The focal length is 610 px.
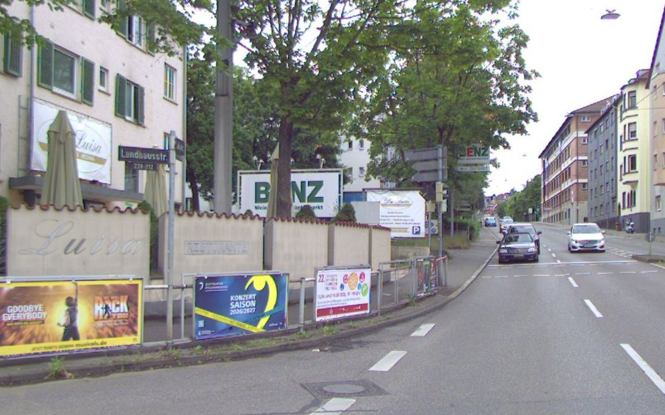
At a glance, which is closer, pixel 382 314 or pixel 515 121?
pixel 382 314

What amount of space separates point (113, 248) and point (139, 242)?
0.48 meters

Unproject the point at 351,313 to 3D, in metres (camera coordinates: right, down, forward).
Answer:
(0.37, 2.02, 11.93)

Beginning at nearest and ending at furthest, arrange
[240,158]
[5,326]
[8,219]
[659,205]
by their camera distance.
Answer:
1. [5,326]
2. [8,219]
3. [240,158]
4. [659,205]

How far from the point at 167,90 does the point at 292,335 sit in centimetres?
2012

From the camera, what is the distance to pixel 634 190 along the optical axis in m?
64.0

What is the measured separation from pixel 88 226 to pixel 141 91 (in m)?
15.5

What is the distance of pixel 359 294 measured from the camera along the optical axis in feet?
39.3

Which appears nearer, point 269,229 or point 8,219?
point 8,219

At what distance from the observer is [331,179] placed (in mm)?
27135

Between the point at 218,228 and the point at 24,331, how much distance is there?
5181mm

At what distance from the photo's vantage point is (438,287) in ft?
55.4

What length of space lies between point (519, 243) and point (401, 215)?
5.98 metres

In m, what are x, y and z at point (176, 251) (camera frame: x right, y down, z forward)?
(-2.97, 0.82, 11.60)

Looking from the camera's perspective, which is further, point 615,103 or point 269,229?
point 615,103

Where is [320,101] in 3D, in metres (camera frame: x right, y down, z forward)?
(-0.29, -2.28, 13.73)

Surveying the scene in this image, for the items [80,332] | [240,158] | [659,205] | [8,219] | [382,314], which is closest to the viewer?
[80,332]

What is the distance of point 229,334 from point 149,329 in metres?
1.40

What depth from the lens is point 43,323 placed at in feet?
24.5

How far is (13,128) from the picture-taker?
17.8 meters

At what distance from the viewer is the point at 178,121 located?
27959 millimetres

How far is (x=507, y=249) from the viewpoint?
27.4m

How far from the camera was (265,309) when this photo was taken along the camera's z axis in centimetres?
985
